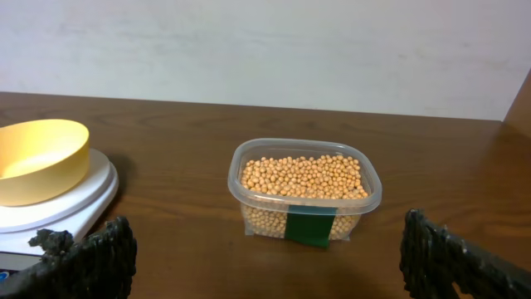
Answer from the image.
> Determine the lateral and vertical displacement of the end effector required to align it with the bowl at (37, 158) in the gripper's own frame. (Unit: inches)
Move 11.0 inches to the left and 3.0 inches down.
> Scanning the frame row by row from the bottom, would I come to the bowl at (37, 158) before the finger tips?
No.
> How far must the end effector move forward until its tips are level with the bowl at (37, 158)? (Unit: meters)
Still 0.219 meters.
